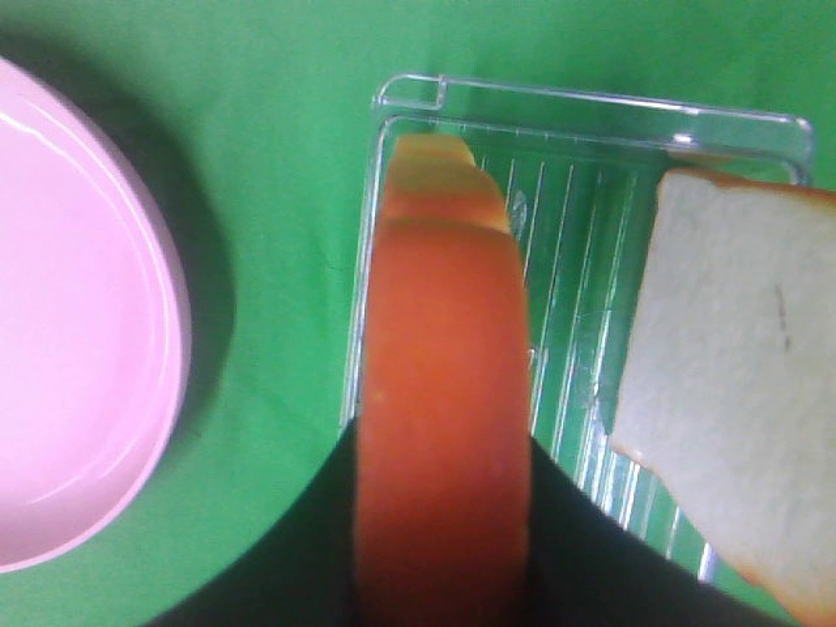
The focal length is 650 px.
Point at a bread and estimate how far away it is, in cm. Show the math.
Location: (726, 412)
Opposite edges: (723, 176), (723, 557)
Span in the image = 557 - 176 = 381 px
Real span ≈ 11.6 cm
Distance from the camera = focal length × real span / span in the image = 650 × 11.6 / 381 = 19.8 cm
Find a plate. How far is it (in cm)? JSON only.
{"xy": [94, 303], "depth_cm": 26.0}
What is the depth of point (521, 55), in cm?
24.5
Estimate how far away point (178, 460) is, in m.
0.285
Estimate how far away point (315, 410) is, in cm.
27.7
